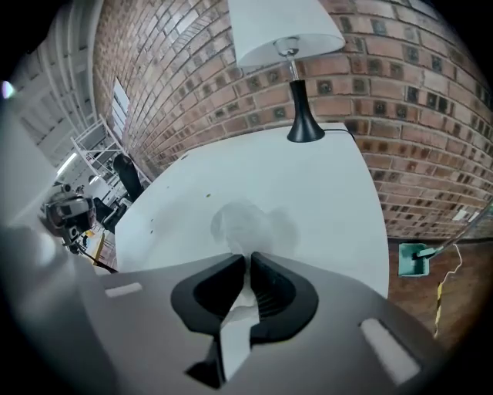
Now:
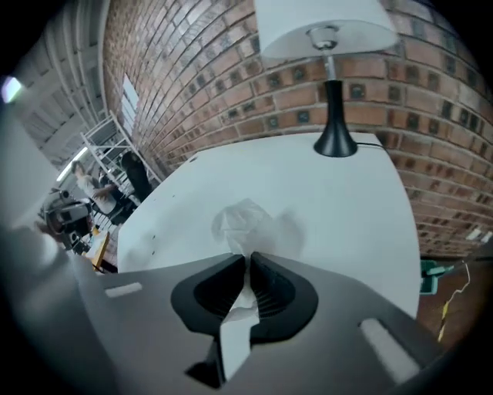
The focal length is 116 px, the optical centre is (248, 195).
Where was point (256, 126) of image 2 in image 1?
[240, 124]
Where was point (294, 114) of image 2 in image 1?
[272, 111]
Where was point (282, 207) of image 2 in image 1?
[257, 181]
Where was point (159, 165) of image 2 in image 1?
[150, 167]
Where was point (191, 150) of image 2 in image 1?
[182, 149]
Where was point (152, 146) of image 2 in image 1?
[143, 148]
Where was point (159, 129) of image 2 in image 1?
[150, 130]
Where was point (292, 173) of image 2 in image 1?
[267, 158]
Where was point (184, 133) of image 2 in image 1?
[175, 133]
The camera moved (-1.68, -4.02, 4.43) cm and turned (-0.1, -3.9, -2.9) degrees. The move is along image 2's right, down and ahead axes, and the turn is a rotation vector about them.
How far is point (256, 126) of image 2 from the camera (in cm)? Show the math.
Match in image 1: (240, 124)
Lens distortion: too large to triangulate
Depth by eye ≈ 38.5 cm
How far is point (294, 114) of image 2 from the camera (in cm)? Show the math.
Match in image 1: (272, 111)
Lens distortion: too large to triangulate
Depth by eye ≈ 29.2 cm
